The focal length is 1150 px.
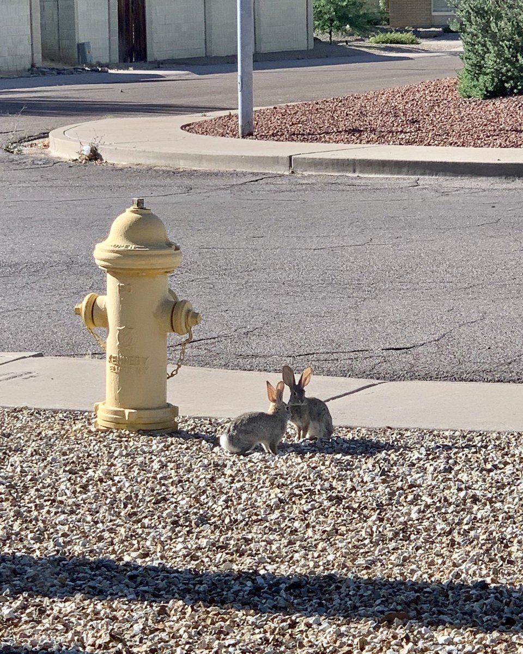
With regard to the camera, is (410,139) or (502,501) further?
(410,139)

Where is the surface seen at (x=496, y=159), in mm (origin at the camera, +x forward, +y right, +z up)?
(13992, 2846, 2033)

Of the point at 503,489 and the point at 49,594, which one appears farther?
the point at 503,489

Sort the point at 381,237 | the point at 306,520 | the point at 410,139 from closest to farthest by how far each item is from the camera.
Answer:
the point at 306,520 < the point at 381,237 < the point at 410,139

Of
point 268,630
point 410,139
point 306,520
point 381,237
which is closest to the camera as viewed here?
point 268,630

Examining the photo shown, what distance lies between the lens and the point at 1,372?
623 centimetres

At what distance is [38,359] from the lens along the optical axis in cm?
650

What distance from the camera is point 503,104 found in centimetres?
1872

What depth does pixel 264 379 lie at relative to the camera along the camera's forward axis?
20.0 feet

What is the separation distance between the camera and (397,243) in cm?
976

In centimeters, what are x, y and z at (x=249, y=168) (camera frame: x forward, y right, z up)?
(1474, -16, 202)

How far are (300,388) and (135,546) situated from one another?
1.33m

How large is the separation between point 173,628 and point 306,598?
45 cm

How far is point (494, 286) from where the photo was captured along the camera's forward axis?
26.7 ft

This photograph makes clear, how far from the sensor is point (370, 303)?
7.75 meters

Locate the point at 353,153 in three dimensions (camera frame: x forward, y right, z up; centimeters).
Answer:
(1456, 116, 218)

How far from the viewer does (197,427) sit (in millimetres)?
5449

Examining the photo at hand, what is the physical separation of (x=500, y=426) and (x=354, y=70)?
101ft

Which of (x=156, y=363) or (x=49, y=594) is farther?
(x=156, y=363)

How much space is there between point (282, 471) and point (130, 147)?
457 inches

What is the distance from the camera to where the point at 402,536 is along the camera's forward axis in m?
4.05

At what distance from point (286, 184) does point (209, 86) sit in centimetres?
1617

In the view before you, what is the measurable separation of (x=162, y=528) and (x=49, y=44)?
36661 mm
